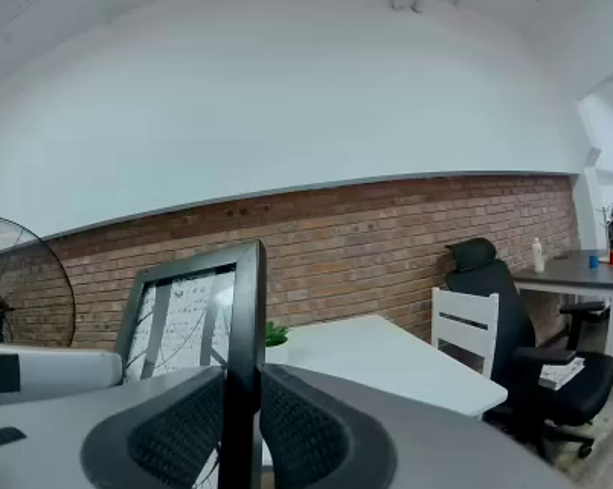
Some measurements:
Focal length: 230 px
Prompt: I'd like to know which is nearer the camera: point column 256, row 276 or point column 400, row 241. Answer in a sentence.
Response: Point column 256, row 276 is nearer.

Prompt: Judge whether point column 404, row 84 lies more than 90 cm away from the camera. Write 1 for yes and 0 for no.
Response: 1

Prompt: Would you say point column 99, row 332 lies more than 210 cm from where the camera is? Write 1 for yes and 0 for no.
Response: 0

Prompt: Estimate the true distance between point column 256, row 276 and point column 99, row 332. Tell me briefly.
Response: Around 151.5 cm, point to point.

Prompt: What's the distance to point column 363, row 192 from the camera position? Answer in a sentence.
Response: The depth is 128.4 cm.

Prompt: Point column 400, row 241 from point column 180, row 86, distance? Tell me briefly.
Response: ~147.8 cm

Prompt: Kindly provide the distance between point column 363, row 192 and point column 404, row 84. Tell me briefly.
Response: Approximately 72.6 cm.

